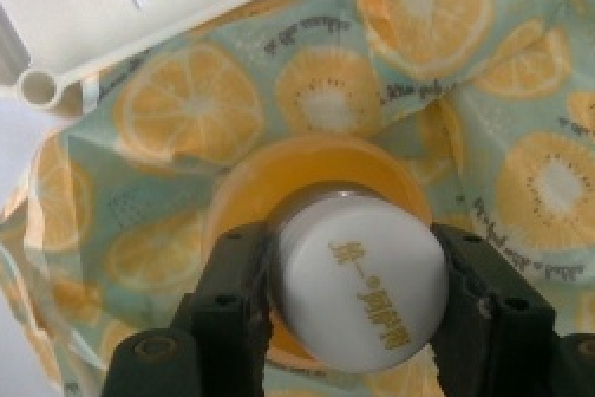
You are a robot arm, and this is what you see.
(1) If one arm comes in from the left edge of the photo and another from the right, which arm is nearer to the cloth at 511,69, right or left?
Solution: right
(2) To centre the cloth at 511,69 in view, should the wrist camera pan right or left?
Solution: right
